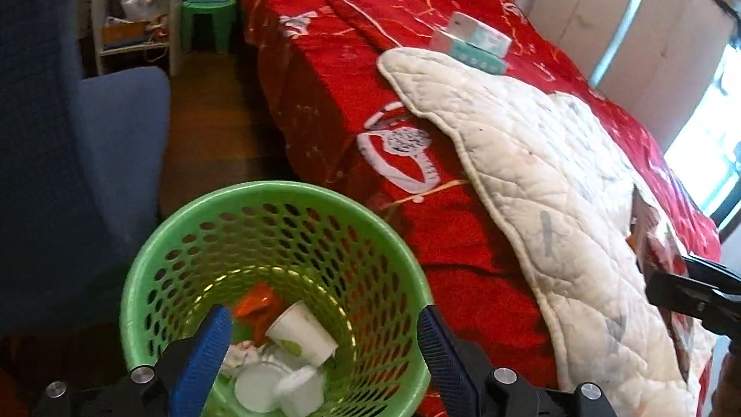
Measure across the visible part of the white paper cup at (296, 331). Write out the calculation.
Real size: about 8.5 cm
Edge pixels: (280, 315), (326, 361)
Size in the image = sqrt((326 - 280)^2 + (361 - 315)^2) = 65 px
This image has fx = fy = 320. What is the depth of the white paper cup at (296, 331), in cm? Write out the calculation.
Distance from the camera = focal length * real size / size in the image = 320 * 8.5 / 65 = 41.8 cm
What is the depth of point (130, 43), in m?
1.045
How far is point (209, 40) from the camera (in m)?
1.383
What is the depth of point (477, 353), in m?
0.082
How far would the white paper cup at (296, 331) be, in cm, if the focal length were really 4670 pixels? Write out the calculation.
Distance from the camera = focal length * real size / size in the image = 4670 * 8.5 / 65 = 610.7 cm
